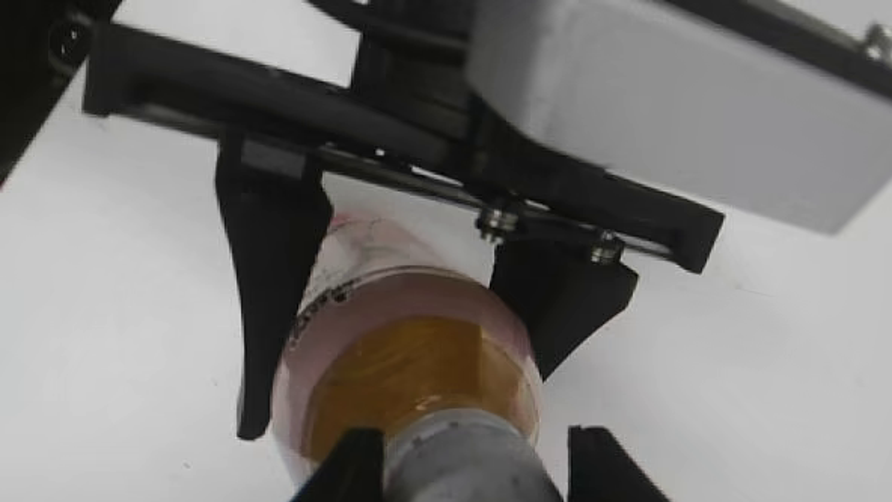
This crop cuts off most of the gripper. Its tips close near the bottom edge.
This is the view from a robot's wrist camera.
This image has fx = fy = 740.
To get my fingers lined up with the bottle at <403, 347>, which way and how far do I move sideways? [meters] 0.014 m left
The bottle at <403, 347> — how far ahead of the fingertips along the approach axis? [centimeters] 2.7 cm
